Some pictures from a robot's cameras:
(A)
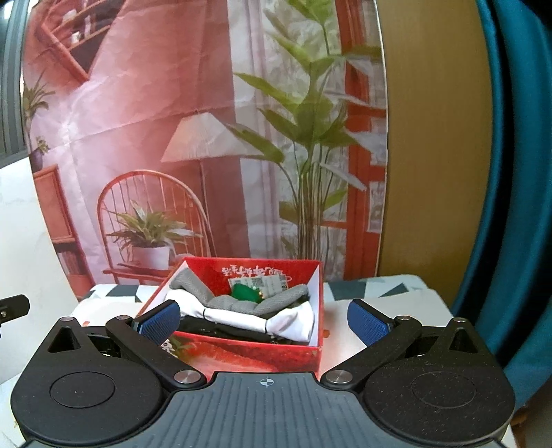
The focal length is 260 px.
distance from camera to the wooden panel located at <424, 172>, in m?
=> 0.548 metres.
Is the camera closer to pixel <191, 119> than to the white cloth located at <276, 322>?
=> No.
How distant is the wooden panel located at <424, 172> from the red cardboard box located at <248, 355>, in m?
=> 0.583 metres.
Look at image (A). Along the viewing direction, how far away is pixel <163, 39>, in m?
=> 0.490 metres.
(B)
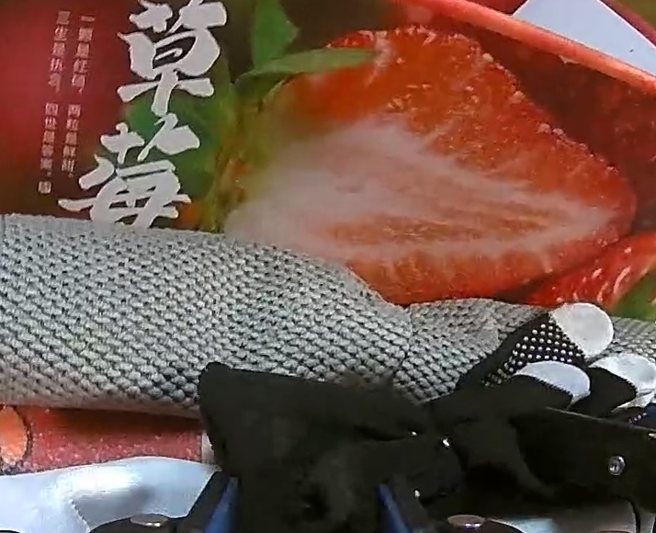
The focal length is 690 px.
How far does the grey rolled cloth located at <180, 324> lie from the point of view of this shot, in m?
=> 0.194 metres.
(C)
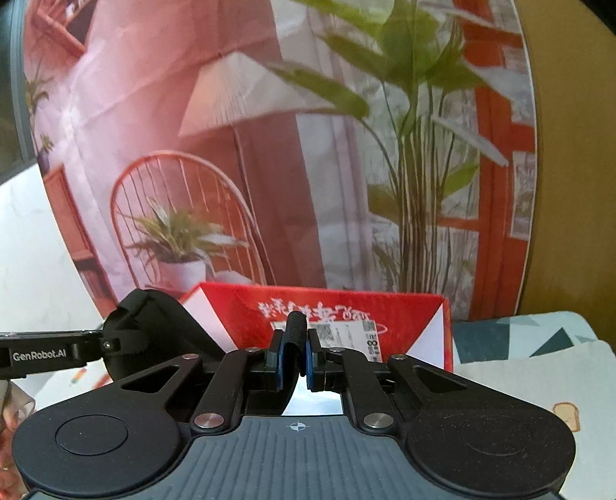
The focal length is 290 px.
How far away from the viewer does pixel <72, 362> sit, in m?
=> 0.164 metres.
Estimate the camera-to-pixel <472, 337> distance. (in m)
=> 0.350 metres.
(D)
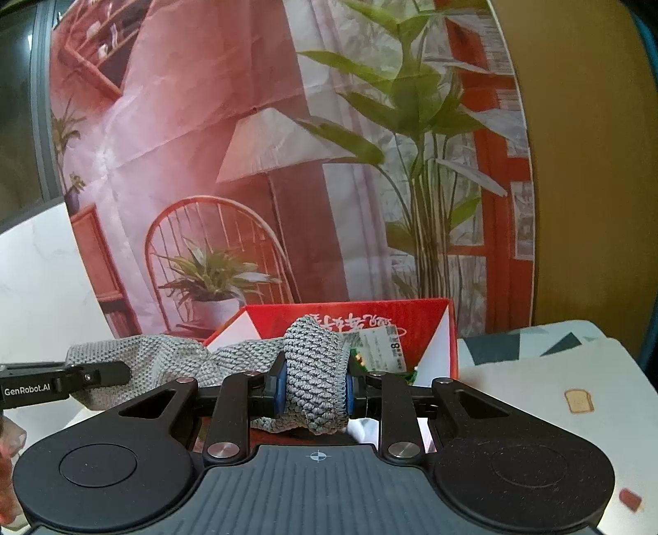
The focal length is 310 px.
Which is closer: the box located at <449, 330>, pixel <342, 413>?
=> Pixel <342, 413>.
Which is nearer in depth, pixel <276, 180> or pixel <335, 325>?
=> Pixel <335, 325>.
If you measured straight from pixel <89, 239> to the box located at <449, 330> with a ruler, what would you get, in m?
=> 0.969 metres.
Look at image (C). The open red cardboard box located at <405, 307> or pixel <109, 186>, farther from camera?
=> Pixel <109, 186>.
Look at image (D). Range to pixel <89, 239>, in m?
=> 0.752 metres.
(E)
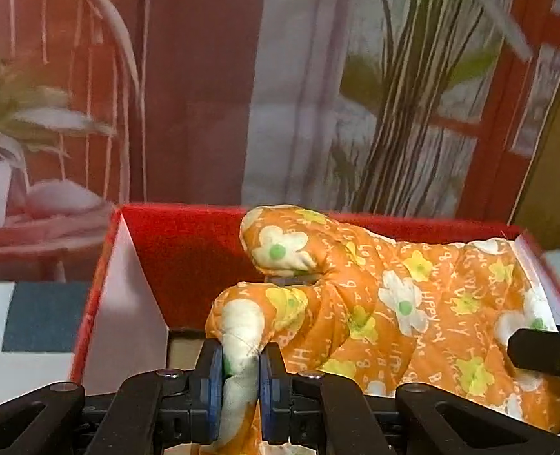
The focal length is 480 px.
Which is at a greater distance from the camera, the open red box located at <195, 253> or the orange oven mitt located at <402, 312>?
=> The open red box.
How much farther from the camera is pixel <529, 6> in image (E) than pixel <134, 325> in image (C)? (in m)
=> 0.257 metres.
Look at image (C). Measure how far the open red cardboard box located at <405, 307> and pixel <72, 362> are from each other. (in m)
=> 0.301 metres.
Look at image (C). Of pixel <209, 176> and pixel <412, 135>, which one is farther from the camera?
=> Pixel <209, 176>.
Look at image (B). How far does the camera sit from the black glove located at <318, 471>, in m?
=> 0.153 metres.
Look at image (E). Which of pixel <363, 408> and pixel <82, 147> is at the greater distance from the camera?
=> Pixel <82, 147>.
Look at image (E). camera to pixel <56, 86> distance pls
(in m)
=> 0.420 metres.
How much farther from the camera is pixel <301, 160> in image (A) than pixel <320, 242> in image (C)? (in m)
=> 0.122 metres.
